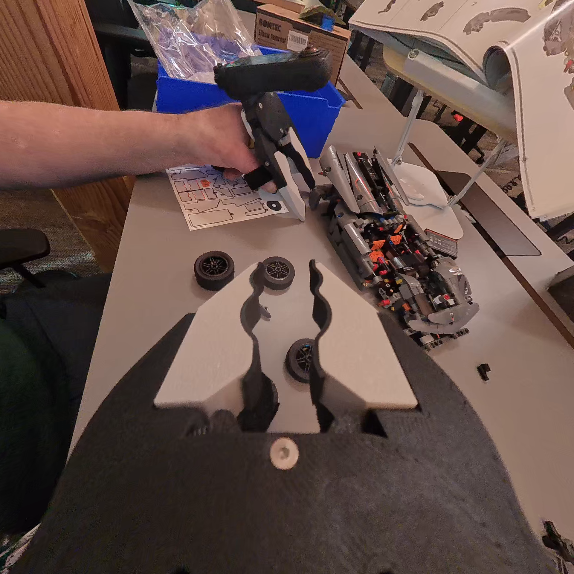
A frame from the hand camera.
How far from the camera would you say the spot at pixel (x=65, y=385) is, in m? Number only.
0.294
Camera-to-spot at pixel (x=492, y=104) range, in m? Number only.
0.295
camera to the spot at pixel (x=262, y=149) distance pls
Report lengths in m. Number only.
0.289
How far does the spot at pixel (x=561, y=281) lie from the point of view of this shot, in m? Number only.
0.377
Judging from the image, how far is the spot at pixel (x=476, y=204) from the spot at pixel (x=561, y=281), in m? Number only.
0.210
